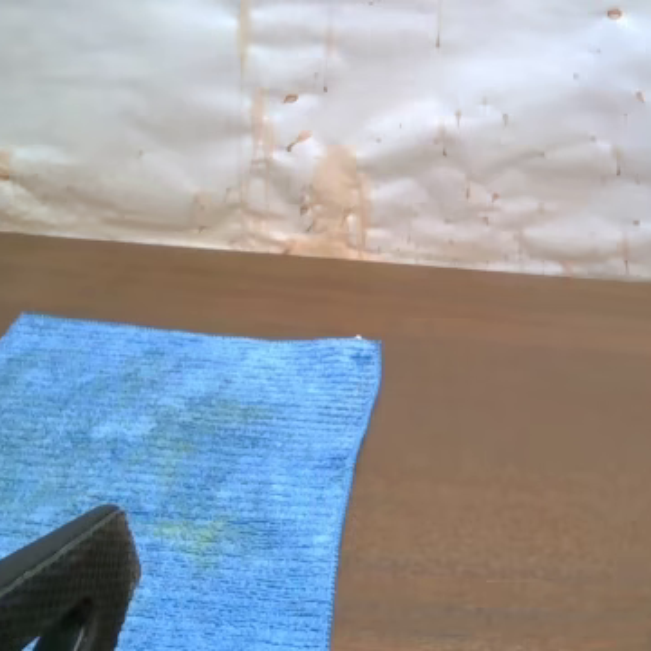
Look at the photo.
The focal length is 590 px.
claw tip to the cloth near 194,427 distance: 12.2 in.
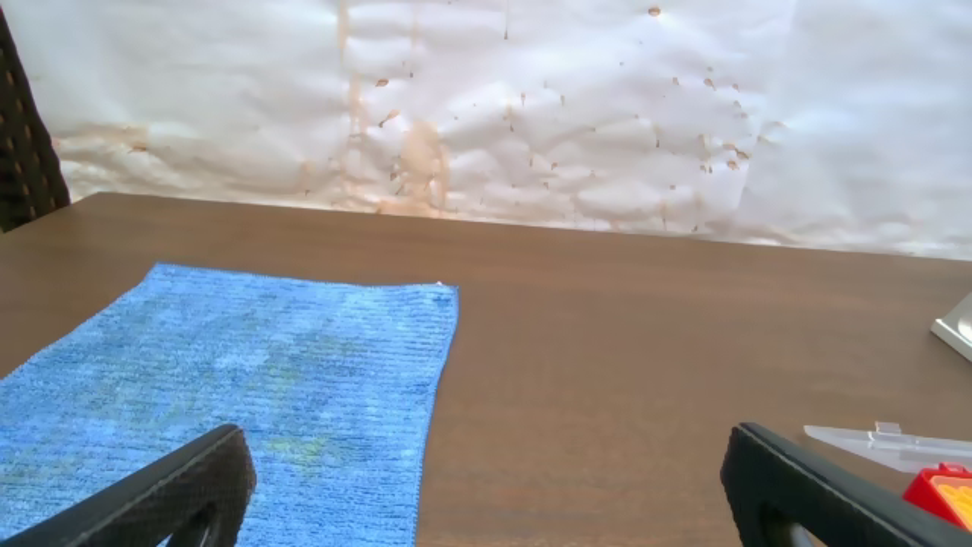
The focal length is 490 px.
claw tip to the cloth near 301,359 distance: 12.2 in.
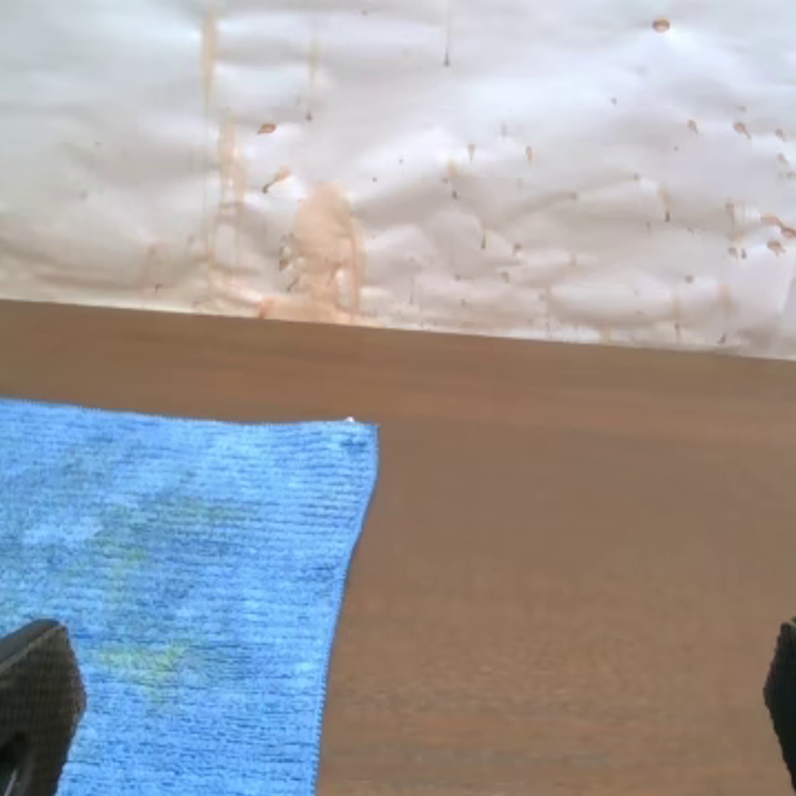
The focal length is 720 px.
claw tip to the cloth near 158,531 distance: 12.1 in.
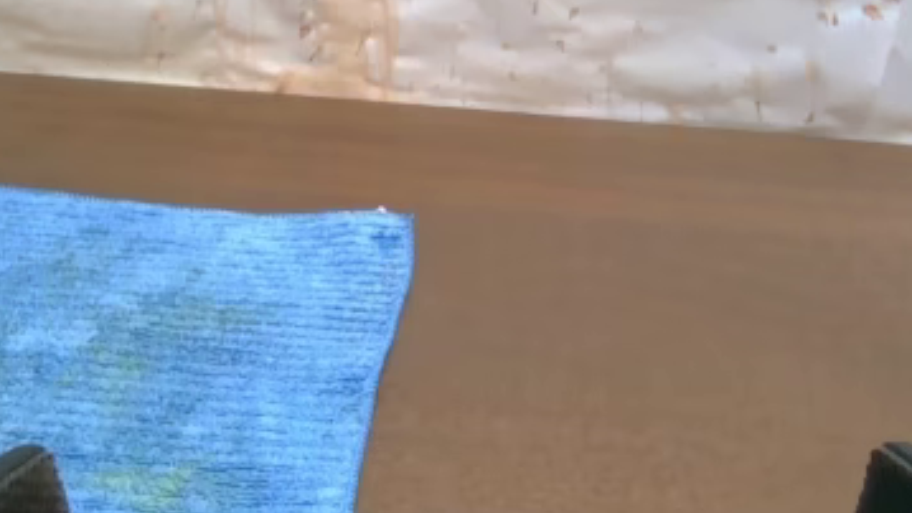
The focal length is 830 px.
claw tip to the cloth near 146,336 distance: 12.2 in.
